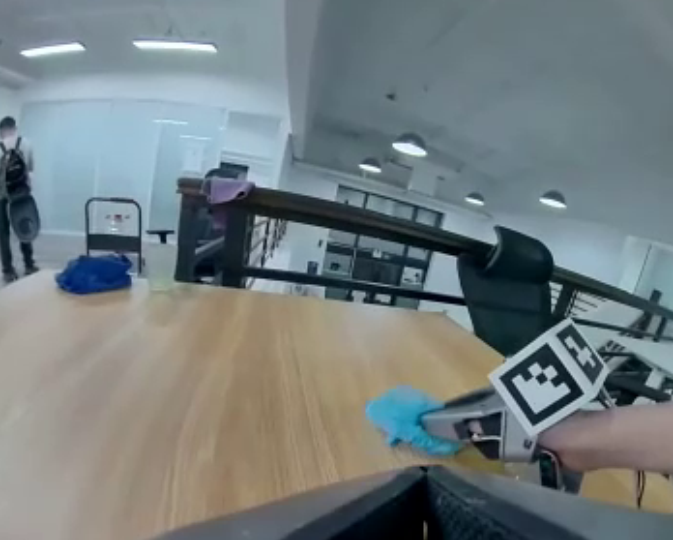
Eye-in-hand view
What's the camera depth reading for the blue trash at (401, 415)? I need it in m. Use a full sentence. Relative to the camera, the blue trash at (401, 415) sits at a depth of 0.310 metres.
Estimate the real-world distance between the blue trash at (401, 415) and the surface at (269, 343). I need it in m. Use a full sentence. The real-world distance between the blue trash at (401, 415) and the surface at (269, 343) is approximately 0.295 metres.
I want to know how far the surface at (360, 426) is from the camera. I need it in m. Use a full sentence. Looking through the camera, the surface at (360, 426) is about 0.331 metres away.
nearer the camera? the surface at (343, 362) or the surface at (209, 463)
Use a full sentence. Of the surface at (343, 362) and the surface at (209, 463), the shallower in depth is the surface at (209, 463).
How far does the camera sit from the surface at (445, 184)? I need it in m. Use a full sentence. The camera's distance to the surface at (445, 184) comes out to 6.329 metres.
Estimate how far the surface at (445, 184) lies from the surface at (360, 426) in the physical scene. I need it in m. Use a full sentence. The estimated distance from the surface at (445, 184) to the surface at (360, 426) is 6.815 metres.
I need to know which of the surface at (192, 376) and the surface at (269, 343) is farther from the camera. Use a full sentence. Of the two, the surface at (192, 376) and the surface at (269, 343), the farther is the surface at (269, 343).
